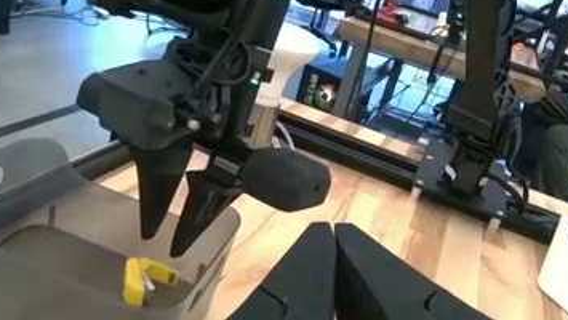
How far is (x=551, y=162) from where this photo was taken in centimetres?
201.2

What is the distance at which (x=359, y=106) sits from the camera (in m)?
2.569

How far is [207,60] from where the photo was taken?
12.70 inches

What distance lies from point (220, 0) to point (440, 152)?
0.543m

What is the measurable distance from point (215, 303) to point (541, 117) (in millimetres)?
1973

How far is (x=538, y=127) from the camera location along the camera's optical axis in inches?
81.04

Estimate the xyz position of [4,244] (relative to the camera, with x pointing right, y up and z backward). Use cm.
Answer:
(-22.9, -6.9, -42.2)

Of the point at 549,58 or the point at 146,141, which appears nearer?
the point at 146,141

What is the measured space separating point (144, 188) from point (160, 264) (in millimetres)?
86

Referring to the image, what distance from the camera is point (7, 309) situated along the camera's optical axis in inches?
12.74

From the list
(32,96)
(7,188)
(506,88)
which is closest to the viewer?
(7,188)

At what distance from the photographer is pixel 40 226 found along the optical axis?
0.453m

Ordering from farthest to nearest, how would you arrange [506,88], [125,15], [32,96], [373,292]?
1. [32,96]
2. [506,88]
3. [125,15]
4. [373,292]

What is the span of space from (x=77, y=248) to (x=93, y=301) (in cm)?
15.5

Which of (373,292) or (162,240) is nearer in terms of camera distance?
(373,292)

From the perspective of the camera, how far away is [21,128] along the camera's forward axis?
2.398 metres

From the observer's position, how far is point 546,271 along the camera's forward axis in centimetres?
56.7

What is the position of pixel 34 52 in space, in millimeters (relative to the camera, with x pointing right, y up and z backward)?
(-1616, 700, -3338)

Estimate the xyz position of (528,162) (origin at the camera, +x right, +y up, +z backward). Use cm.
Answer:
(100.0, -1.0, -210.3)

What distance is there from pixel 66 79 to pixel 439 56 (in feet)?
7.266

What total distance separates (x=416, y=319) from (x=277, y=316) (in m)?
0.018

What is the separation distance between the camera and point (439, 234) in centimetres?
62.5

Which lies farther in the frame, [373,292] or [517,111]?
[517,111]
